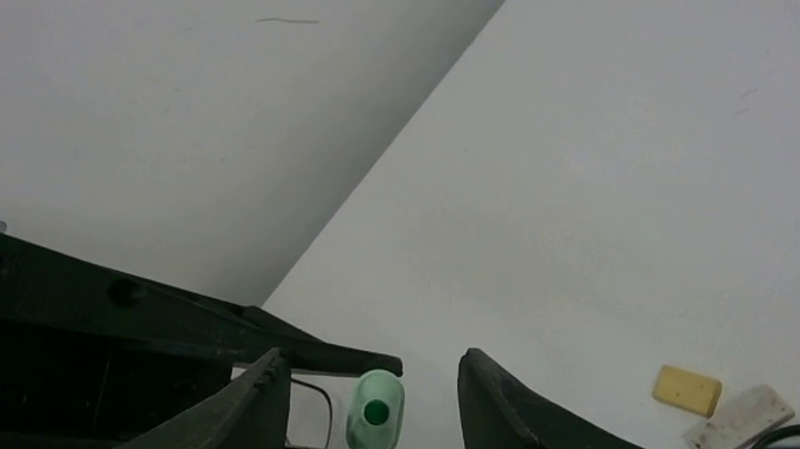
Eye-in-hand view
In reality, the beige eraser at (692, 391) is 1 in wide.
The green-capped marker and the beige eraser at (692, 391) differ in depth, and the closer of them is the green-capped marker.
